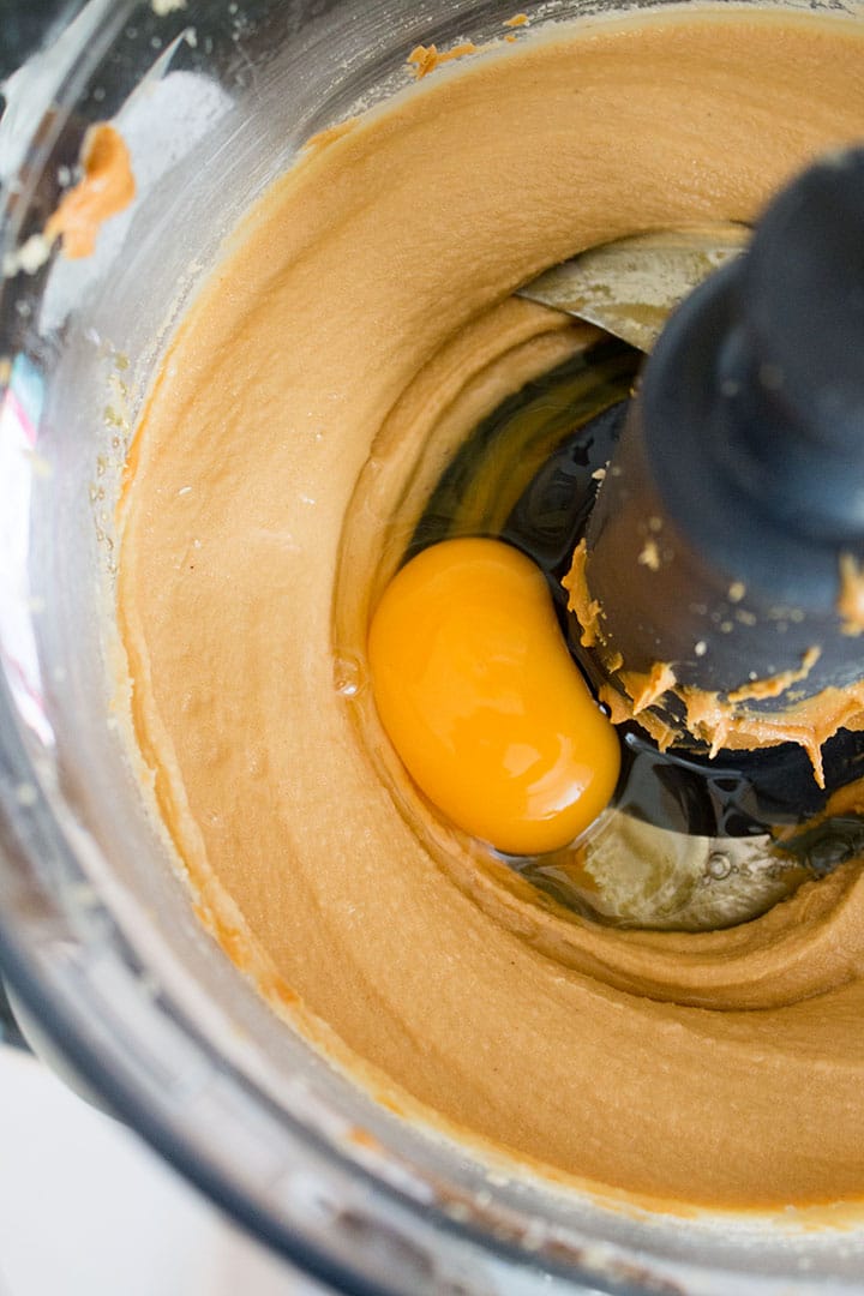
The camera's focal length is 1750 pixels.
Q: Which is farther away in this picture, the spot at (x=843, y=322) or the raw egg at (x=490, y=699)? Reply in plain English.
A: Comparing the raw egg at (x=490, y=699) and the spot at (x=843, y=322), the more distant object is the raw egg at (x=490, y=699).
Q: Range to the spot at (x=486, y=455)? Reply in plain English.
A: The distance between the lens and the spot at (x=486, y=455) is 26.1 centimetres.
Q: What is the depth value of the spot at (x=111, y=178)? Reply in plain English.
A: The spot at (x=111, y=178) has a depth from the camera of 22.2 centimetres.
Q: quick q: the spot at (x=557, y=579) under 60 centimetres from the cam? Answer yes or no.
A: Yes
